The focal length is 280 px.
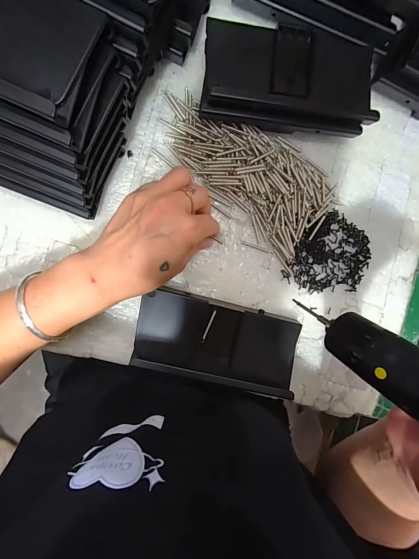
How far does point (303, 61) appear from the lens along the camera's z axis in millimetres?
269

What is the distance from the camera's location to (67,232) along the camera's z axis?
278mm

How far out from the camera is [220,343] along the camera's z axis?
282mm

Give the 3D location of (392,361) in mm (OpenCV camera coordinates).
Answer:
(101, 45, 154)

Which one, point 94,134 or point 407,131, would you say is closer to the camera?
point 94,134

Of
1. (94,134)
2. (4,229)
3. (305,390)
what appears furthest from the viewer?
(305,390)

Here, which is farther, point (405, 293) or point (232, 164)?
point (405, 293)

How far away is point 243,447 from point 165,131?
301 millimetres

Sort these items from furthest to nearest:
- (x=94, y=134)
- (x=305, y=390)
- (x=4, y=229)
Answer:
(x=305, y=390)
(x=4, y=229)
(x=94, y=134)

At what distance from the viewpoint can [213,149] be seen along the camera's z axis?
0.288 meters

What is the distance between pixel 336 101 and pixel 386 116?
84 mm

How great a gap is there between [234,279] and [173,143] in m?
0.153

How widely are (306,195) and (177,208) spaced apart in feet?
0.516

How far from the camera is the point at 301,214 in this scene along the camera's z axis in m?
0.299

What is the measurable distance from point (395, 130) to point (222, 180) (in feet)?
0.697

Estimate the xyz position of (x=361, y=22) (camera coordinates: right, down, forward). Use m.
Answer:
(0.153, -0.258, 0.280)

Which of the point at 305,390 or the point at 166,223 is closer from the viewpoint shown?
the point at 166,223

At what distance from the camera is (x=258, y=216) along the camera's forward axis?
0.987 ft

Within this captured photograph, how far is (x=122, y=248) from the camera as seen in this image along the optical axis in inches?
8.21

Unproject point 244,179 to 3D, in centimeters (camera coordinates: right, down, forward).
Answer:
(3.6, -10.5, 29.1)

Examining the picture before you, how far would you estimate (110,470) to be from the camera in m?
0.174

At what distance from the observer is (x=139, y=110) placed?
0.286 metres

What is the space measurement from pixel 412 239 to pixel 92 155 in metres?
0.349
